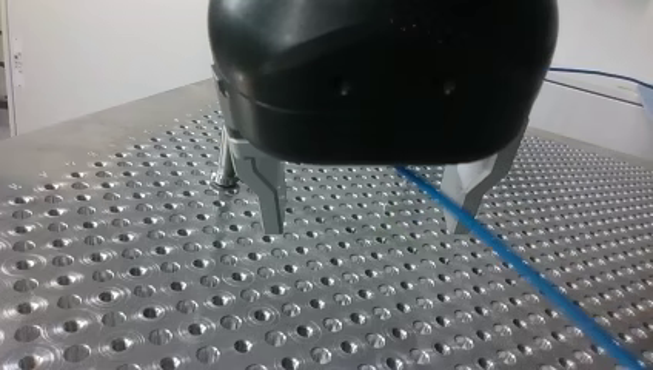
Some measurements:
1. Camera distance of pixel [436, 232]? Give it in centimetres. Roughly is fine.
32 centimetres
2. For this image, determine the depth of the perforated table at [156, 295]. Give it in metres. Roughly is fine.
0.20 metres
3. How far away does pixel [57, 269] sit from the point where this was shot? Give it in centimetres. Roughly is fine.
20 centimetres
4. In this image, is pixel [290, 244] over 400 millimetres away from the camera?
No
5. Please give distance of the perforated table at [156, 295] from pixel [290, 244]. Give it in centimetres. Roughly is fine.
8 centimetres
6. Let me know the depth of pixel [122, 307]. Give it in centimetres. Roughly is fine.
19 centimetres
